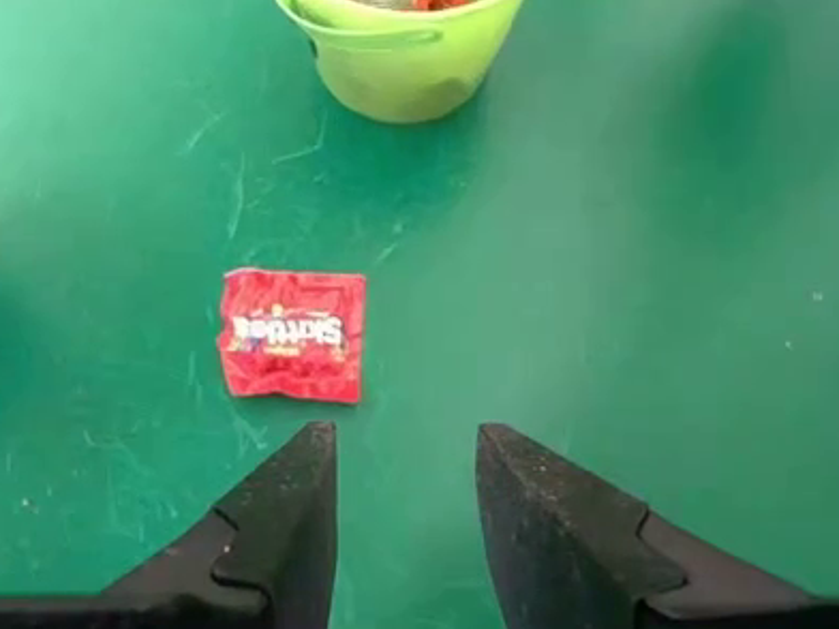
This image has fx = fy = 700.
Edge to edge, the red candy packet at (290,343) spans 0.07 meters.
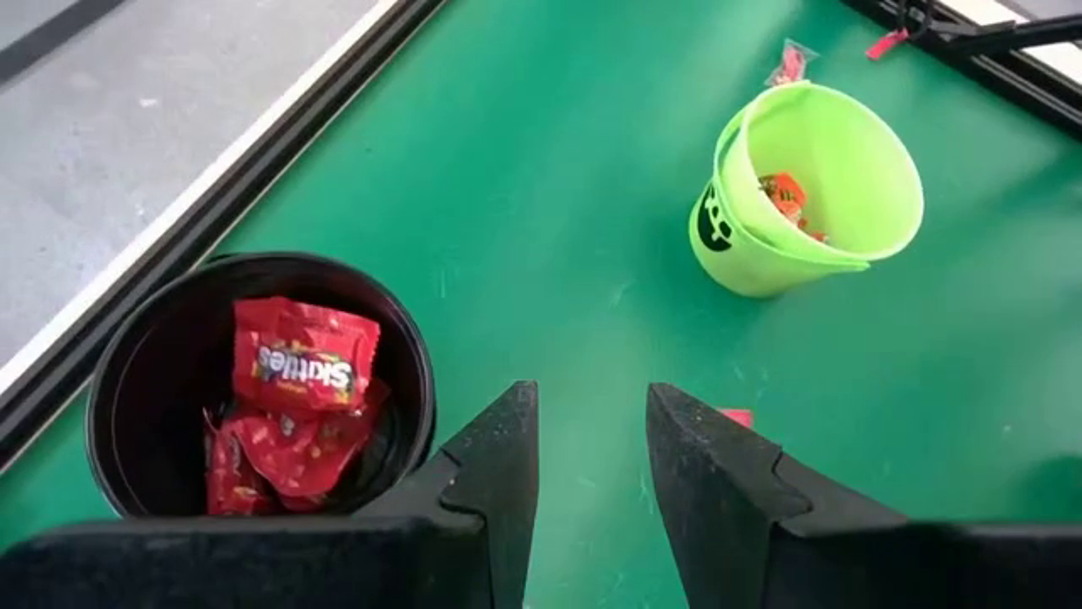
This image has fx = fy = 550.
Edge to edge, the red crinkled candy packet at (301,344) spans 0.08 meters.
